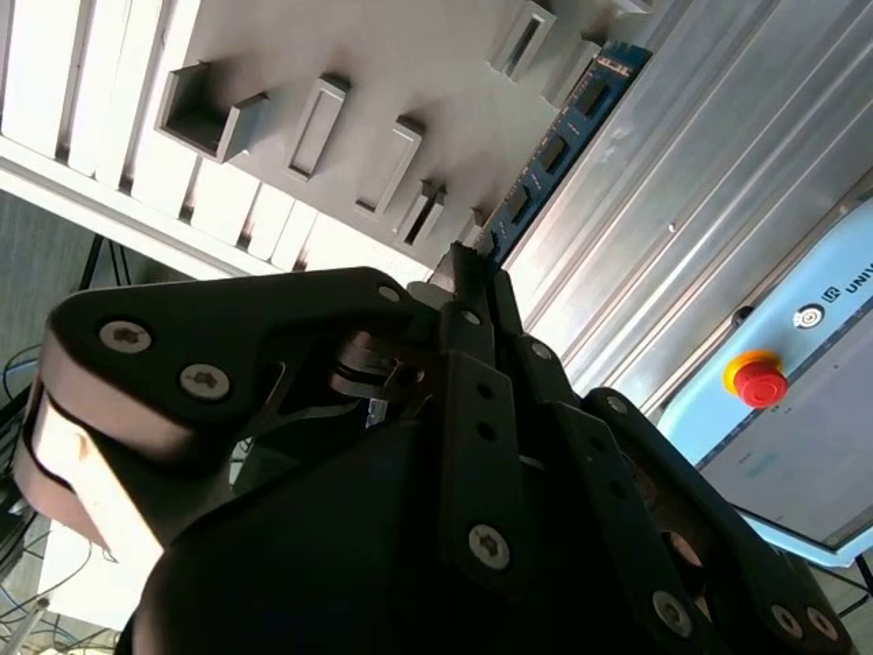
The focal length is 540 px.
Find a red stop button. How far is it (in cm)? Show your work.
Location: (759, 382)
Edge pixels: (745, 364), (774, 402)
Apparent span = √((774 - 745)² + (402 - 364)²) = 48 px
True span ≈ 2.9 cm
Depth = focal length × true span / apparent span = 540 × 2.9 / 48 = 32.6 cm
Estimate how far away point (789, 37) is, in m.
0.285
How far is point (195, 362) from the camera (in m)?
0.078
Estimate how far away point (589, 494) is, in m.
0.083
